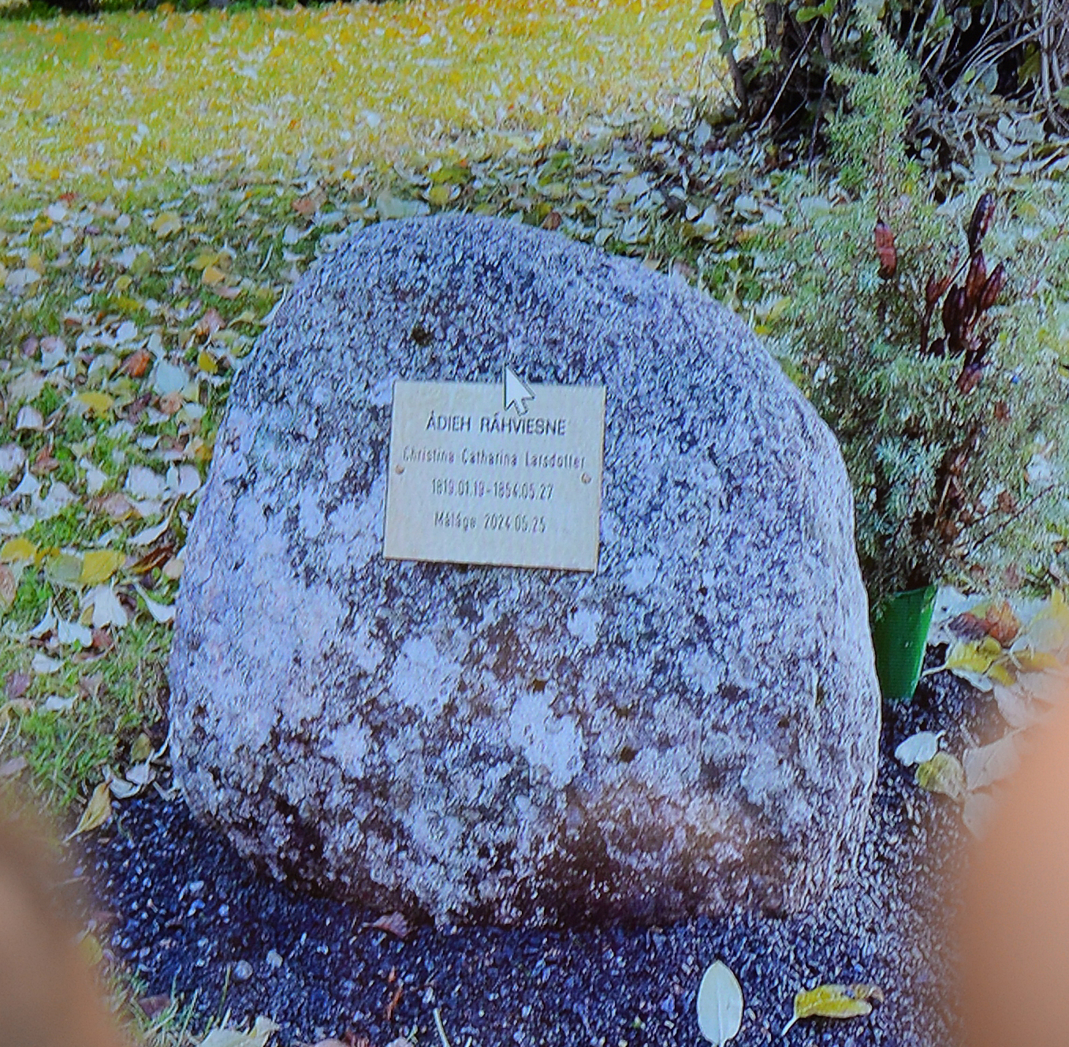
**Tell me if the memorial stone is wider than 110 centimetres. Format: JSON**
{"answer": false}

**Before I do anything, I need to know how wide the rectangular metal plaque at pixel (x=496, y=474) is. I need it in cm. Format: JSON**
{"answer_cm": 15.0}

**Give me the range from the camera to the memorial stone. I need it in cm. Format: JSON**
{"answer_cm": 77.8}

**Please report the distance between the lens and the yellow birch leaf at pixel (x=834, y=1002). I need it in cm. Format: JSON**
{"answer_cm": 82.1}

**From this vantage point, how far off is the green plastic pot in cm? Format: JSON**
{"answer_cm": 91.0}

